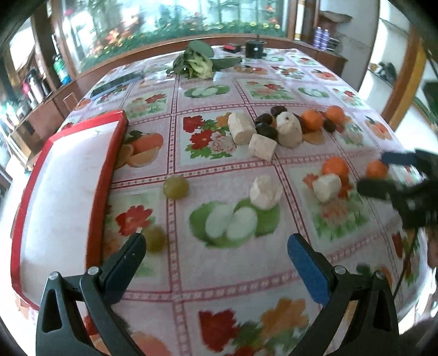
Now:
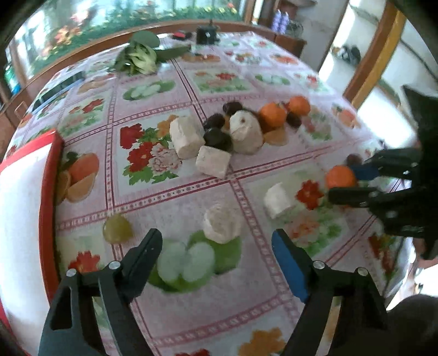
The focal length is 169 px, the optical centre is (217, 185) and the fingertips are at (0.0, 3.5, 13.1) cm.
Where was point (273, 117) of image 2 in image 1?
[312, 121]
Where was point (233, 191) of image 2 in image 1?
[276, 172]
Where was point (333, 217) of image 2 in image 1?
[360, 208]
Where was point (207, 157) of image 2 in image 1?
[258, 141]
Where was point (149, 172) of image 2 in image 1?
[209, 151]
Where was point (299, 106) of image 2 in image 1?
[335, 115]
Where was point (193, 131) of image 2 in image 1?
[247, 123]
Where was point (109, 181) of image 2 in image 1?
[172, 154]
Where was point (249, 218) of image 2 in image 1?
[288, 195]
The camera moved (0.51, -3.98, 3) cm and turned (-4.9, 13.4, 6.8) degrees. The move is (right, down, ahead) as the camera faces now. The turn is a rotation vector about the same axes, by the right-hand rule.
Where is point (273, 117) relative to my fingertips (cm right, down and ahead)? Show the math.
Same point in image 1: (312, 121)
Lens distortion: too large to triangulate
Depth ≈ 18.5 cm
Right of the camera ≈ 6.8 cm
Down from the camera ≈ -8.2 cm
From the fingertips = (right, down, depth) − fingertips = (6.8, -8.2, 18.5) − (0.0, 3.5, 13.1) = (6.8, -11.7, 5.4) cm
Between the fingers? no
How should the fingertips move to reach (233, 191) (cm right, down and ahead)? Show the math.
Same point in image 1: (276, 172)
Lens distortion: small
With the camera's turn undone = (276, 172) rotated by (4.9, -13.4, -6.8) degrees = (232, 154)
Disparity in y = 154 − 191 = -37 px
Pixels from centre = 154 − 185 = -31 px
Depth = (focal length × move down − pixels from centre × move ahead) ÷ disparity = (169 × (-3.98) − (-31) × 3) ÷ (-37) = (-672.62 − (-93)) ÷ (-37) = -579.62 ÷ (-37) = 15.7 cm
Right of the camera = (x − centre x) × depth ÷ focal length = (233 − 217) × 15.7 ÷ 169 = 1.5 cm
Down from the camera = (y − centre y) × depth ÷ focal length = (191 − 185) × 15.7 ÷ 169 = 0.6 cm
From the fingertips = (right, down, depth) − fingertips = (1.5, 0.6, 15.7) − (0.0, 3.5, 13.1) = (1.5, -2.9, 2.6) cm
Between the fingers? no
